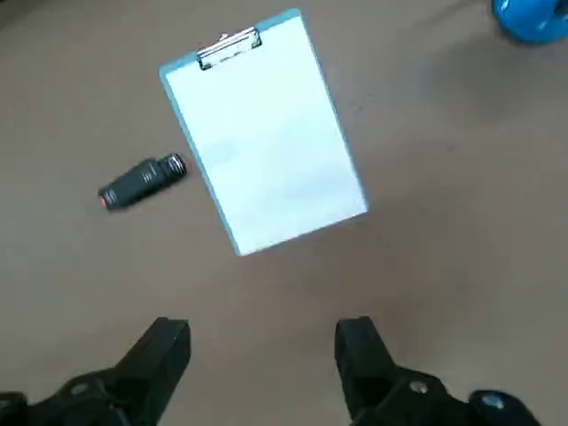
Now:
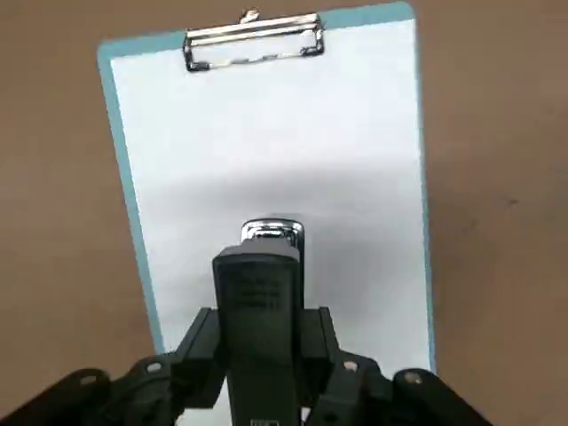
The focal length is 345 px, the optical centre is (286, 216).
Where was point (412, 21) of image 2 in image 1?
[299, 16]
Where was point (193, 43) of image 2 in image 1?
[201, 56]
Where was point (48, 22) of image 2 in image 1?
[134, 65]
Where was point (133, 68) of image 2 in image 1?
[176, 75]
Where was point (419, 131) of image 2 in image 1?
[318, 69]
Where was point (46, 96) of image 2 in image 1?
[140, 99]
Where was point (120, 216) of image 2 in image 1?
[186, 149]
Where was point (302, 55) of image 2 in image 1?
[252, 48]
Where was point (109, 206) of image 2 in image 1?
[180, 145]
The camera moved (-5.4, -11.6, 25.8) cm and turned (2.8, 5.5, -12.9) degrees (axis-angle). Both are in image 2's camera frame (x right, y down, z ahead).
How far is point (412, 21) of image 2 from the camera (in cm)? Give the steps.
Same point in image 1: (299, 16)
Lens distortion: small
Without the rotation = (299, 16) rotated by (-2.8, -5.5, 12.9) degrees = (307, 43)
Disparity in x = 307 − 412 = -105 px
Pixels from centre = 307 − 286 = 21 px
Depth = (focal length × move right − pixels from centre × move ahead) ÷ disparity = (345 × (-5.4) − 21 × 25.8) ÷ (-105) = (-1863 − 541.8) ÷ (-105) = -2404.8 ÷ (-105) = 22.9 cm
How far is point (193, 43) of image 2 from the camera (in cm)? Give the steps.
Same point in image 1: (201, 56)
Lens distortion: small
Without the rotation = (201, 56) rotated by (-2.8, -5.5, 12.9) degrees = (204, 54)
Disparity in x = 204 − 193 = 11 px
Pixels from centre = 204 − 286 = -82 px
Depth = (focal length × move right − pixels from centre × move ahead) ÷ disparity = (345 × (-5.4) − (-82) × 25.8) ÷ 11 = (-1863 − (-2115.6)) ÷ 11 = 252.6 ÷ 11 = 23.0 cm
